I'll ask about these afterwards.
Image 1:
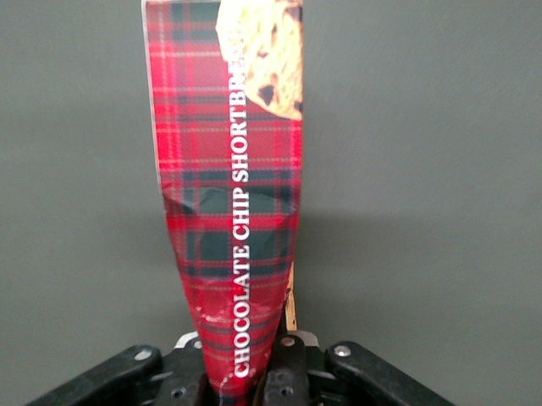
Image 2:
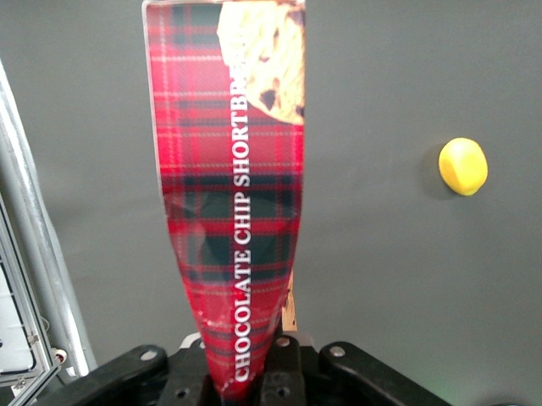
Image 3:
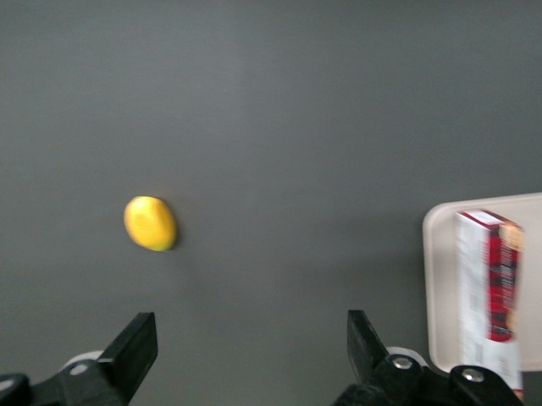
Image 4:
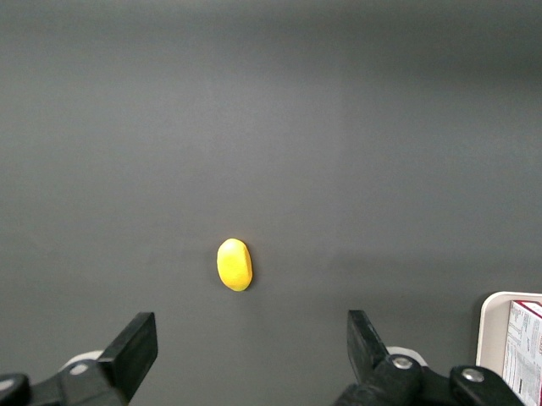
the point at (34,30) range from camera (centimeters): 53.0
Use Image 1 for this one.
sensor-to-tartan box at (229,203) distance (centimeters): 7.1
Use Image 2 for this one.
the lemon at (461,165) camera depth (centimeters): 46.2
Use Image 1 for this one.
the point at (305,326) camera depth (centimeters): 20.5
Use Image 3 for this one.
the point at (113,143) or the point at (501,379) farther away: point at (113,143)
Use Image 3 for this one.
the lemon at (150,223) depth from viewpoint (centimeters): 47.6
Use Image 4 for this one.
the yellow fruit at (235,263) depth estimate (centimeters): 51.4
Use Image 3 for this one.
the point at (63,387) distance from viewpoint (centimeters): 9.5
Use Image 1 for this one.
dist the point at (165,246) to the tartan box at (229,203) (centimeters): 13.8
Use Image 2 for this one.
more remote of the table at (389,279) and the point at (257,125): table at (389,279)
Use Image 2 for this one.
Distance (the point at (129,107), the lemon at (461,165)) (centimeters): 48.5
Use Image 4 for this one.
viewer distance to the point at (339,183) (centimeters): 52.1
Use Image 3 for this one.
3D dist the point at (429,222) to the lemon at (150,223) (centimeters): 40.1
